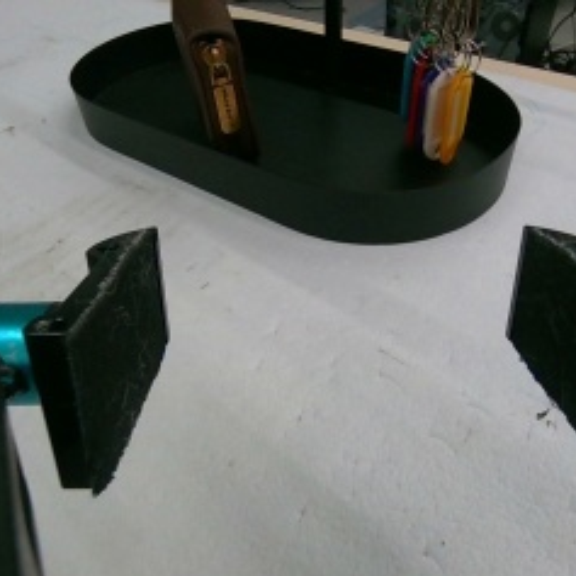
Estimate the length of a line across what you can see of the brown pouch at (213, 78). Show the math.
Real span: about 2.6 cm
Edge pixels: (192, 85), (241, 71)
Span in the image = sqrt((241 - 192)^2 + (85 - 71)^2) = 51 px
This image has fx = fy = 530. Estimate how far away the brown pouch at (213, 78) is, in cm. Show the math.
Depth = focal length * real span / span in the image = 530 * 2.6 / 51 = 27.0 cm
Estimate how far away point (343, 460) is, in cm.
17.4
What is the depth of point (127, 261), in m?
0.090
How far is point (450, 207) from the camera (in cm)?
24.2
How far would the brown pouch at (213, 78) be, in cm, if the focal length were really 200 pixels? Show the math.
Depth = focal length * real span / span in the image = 200 * 2.6 / 51 = 10.2 cm
